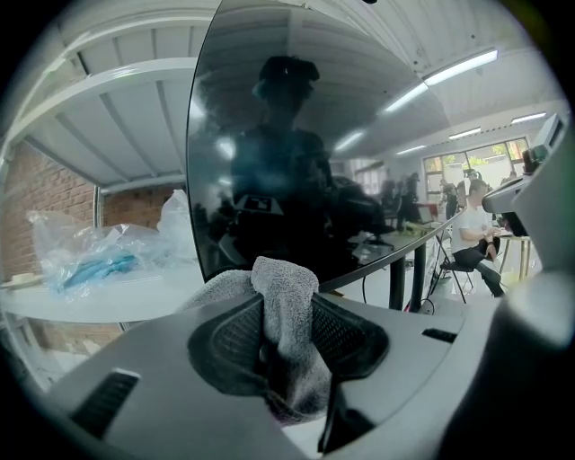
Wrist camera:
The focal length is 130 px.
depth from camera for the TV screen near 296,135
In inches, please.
about 4.3 in
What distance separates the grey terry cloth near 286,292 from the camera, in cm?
about 8.6 cm
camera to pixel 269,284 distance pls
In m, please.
about 0.091 m
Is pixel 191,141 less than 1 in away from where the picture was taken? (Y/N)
N
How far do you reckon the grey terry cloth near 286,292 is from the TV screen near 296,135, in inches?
about 5.2 in
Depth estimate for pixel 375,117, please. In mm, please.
about 140 mm
